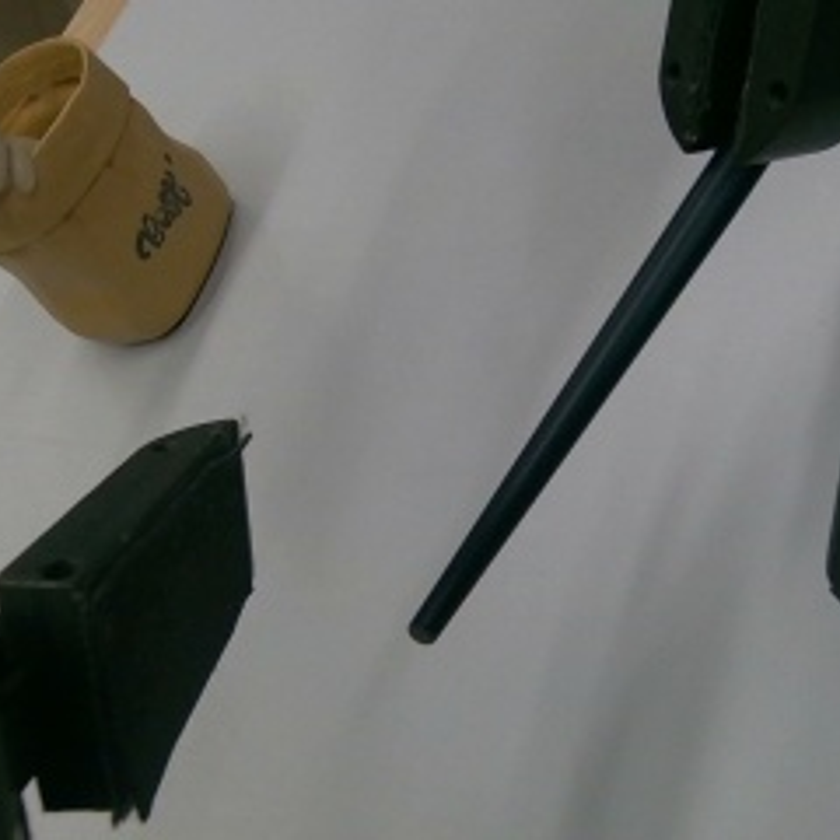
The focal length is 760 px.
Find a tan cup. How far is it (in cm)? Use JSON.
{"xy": [110, 236], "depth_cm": 25.4}
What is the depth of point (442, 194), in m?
0.262
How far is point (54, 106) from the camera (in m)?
0.279
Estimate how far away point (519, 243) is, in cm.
24.0
